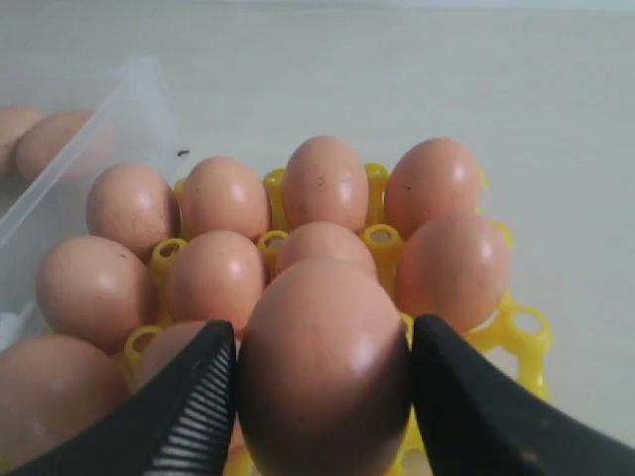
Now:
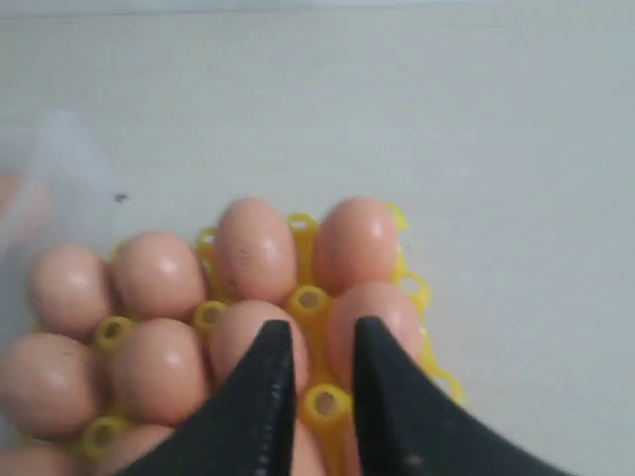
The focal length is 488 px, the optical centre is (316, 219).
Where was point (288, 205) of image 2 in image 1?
hidden
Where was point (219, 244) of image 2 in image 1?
[294, 172]
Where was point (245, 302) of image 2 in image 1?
[320, 223]
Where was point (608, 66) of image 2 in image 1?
out of view
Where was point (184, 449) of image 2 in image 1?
on the gripper
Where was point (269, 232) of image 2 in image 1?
[344, 163]
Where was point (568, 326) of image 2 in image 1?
out of view
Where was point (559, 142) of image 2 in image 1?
out of view
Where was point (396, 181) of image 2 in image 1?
hidden
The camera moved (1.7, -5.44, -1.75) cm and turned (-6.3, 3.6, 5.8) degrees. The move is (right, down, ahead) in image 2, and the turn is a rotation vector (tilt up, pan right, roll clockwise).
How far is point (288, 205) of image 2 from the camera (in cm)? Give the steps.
Same point in image 1: hidden, so can't triangulate
Depth by eye: about 33.0 cm
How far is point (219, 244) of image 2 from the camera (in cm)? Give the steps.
Same point in image 1: (294, 172)
Lens distortion: small
Corrected for the turn = (294, 172) rotated by (6.3, -3.6, -5.8) degrees = (255, 121)
Shift in y = 121 - 244 = -123 px
Pixels from centre = 121 - 219 = -98 px
Depth = (focal length * move down - pixels from centre * move ahead) / shift = (488 * (-5.44) - (-98) * (-1.75)) / (-123) = (-2654.72 - 171.5) / (-123) = -2826.22 / (-123) = 23.0 cm
